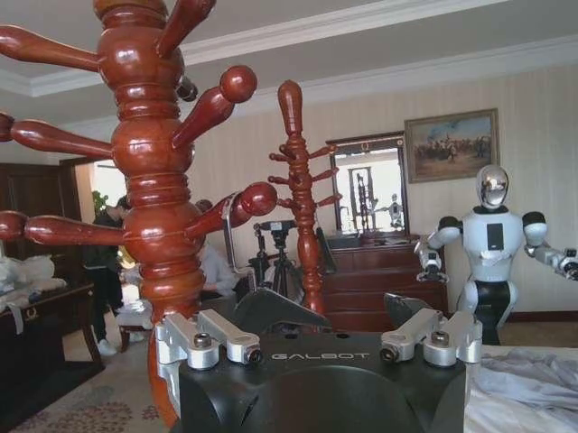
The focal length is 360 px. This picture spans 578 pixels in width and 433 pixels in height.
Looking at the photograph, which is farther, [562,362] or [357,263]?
[357,263]

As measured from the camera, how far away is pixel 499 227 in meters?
1.82

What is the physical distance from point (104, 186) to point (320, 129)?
2.83 m

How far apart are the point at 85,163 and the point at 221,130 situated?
6.153 ft

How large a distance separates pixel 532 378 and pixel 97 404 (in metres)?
2.76

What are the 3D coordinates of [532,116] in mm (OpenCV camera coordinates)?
(2172, -942, 3176)

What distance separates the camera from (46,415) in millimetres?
2518

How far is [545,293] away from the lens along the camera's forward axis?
10.741 feet

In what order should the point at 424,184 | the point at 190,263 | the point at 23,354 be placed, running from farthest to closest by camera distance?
the point at 424,184 > the point at 23,354 > the point at 190,263

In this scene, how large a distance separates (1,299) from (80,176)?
2472 mm

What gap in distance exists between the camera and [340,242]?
3.19 metres

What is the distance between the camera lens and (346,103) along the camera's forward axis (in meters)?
3.53

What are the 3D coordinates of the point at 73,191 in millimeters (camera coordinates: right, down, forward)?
(-2715, -370, 4407)

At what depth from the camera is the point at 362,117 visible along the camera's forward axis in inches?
138.29

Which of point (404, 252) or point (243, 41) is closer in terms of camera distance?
point (243, 41)

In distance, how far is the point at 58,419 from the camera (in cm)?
245.3

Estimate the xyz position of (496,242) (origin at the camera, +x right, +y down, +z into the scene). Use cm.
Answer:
(106.0, 10.8, 182.7)

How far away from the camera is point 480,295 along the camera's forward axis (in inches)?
77.45

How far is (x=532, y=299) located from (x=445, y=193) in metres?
1.27

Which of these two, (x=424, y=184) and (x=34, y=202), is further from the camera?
(x=34, y=202)

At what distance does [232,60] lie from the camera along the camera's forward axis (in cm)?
280.3

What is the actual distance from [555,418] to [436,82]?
3.00 m

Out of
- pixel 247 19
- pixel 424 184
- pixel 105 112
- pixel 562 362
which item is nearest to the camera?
pixel 562 362
